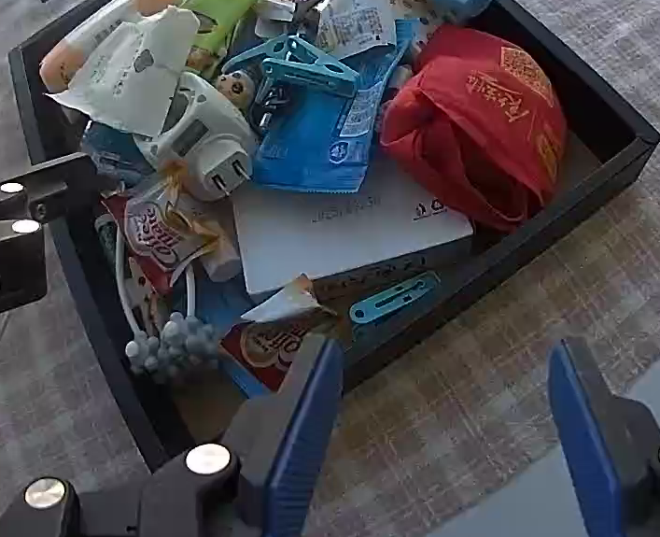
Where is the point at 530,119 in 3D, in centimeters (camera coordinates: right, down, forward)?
(10.3, -7.7, 27.9)

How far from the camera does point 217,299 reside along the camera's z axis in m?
0.33

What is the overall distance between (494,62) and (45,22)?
0.42 metres

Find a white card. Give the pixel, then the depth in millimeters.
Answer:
[338,233], 297 millimeters

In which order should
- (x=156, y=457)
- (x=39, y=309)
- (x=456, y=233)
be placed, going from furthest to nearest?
(x=39, y=309)
(x=456, y=233)
(x=156, y=457)

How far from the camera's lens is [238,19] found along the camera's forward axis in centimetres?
35.0

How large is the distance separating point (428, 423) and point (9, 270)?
225 mm

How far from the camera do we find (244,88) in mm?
326

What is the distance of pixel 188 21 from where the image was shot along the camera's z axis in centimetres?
29.4

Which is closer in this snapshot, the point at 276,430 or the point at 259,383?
the point at 276,430

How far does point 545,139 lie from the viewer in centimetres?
28.4

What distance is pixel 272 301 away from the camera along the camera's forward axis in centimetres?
28.0

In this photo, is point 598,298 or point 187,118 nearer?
point 187,118

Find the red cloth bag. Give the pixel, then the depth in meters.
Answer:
(477, 127), 0.261 meters

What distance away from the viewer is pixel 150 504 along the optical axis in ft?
0.25

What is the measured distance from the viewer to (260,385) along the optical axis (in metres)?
0.30

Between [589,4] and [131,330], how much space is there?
0.39 metres

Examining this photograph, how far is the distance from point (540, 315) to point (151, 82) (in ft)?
0.81

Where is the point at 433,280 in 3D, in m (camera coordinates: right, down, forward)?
(0.055, 0.007, 0.304)
